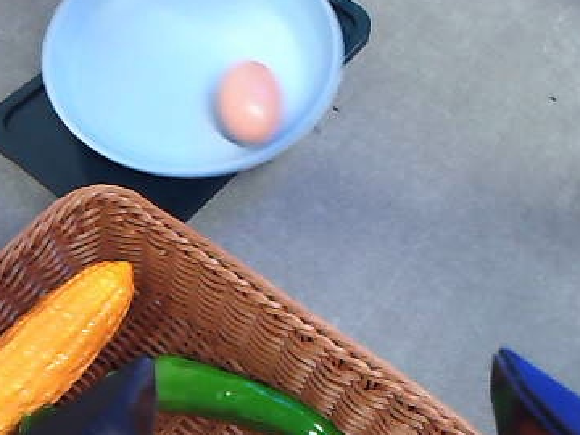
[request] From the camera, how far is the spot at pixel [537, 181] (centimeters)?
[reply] 52.2 centimeters.
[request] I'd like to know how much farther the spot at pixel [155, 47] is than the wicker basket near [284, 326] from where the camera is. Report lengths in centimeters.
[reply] 16.9 centimeters.
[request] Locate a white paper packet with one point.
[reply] I can't find the white paper packet in this picture.
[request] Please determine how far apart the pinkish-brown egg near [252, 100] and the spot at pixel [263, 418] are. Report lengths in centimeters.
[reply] 22.3 centimeters.
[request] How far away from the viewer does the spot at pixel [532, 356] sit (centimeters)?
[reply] 45.9 centimeters.
